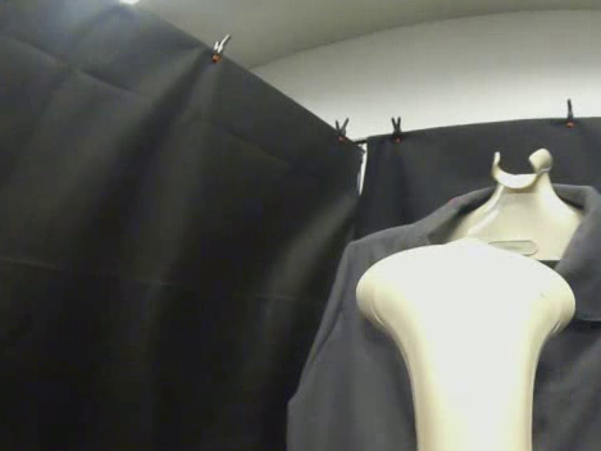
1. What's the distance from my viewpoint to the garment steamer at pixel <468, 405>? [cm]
10.4 cm
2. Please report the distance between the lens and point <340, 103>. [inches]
77.8 in
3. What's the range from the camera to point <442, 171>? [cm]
132.2 cm
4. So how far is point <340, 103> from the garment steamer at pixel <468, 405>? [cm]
201.5 cm
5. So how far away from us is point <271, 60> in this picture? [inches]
109.2 in
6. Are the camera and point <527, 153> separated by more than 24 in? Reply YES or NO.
YES
